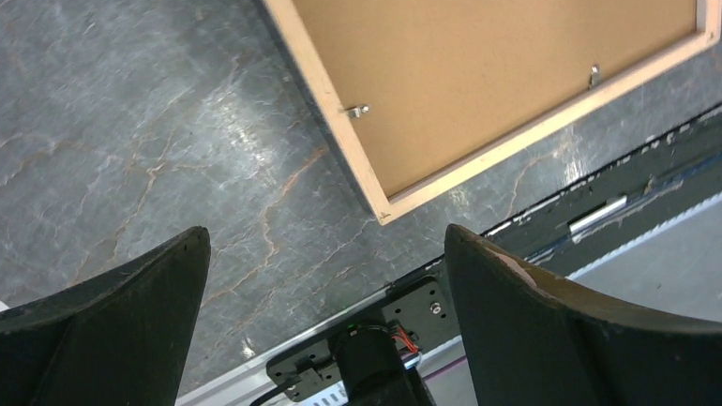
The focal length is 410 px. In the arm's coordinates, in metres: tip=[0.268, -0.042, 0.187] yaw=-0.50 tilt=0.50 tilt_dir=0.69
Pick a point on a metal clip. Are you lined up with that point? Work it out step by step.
Metal clip: at (361, 110)
Where the gripper would land: (280, 112)
Error right in the picture: about 0.060 m
Error up in the picture: about 0.000 m
Picture right, in the arm's axes = (cos(yaw), sin(yaw)) = (cos(-0.50), sin(-0.50)) = (0.878, -0.479)
Picture up, in the arm's axes = (-sin(yaw), cos(yaw)) = (0.479, 0.878)
Move = error right * picture right + error up * picture up = 0.060 * (0.878, -0.479) + 0.000 * (0.479, 0.878) = (0.053, -0.029) m
Target = tip + move = (0.268, -0.042) + (0.053, -0.029) = (0.321, -0.071) m
Length of the move = sqrt(0.053^2 + (-0.029)^2) = 0.060 m
Lined up (within 0.02 m)? 0.060 >= 0.02, so no
